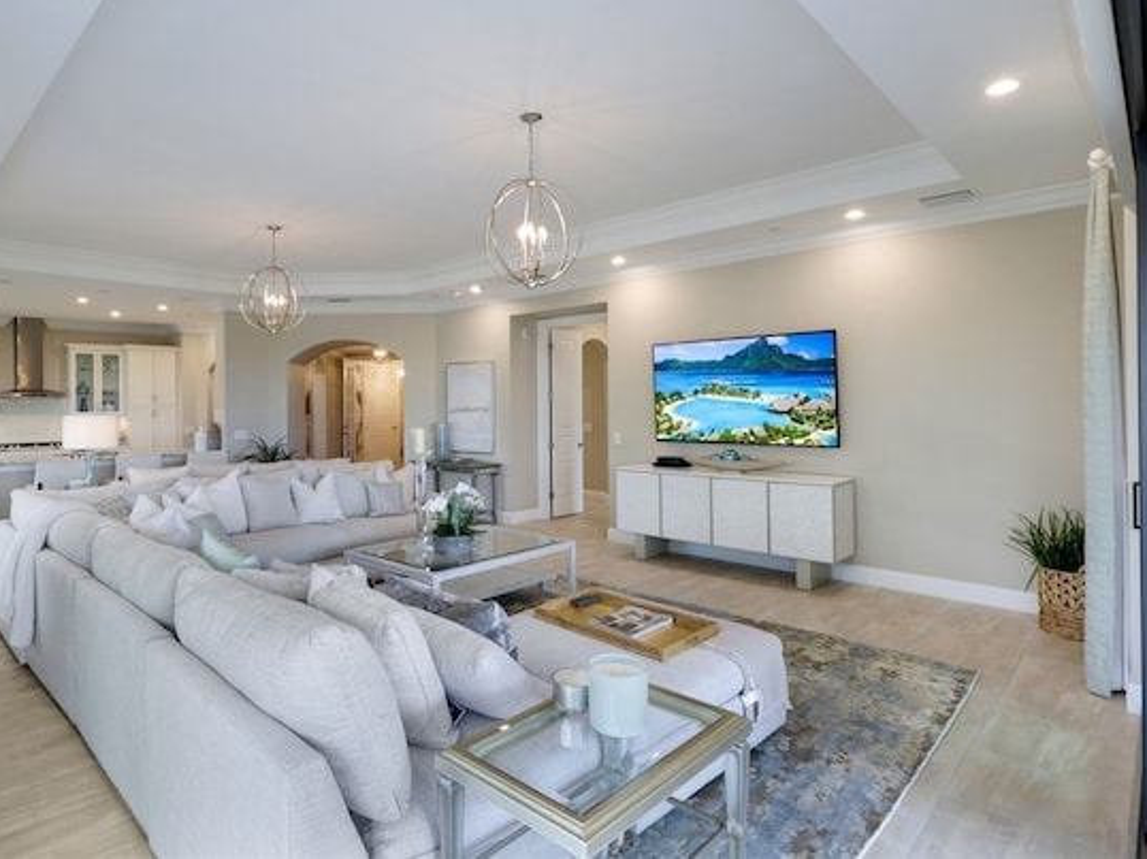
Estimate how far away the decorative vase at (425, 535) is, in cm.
455.5
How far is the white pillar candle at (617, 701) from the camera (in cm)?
157.2
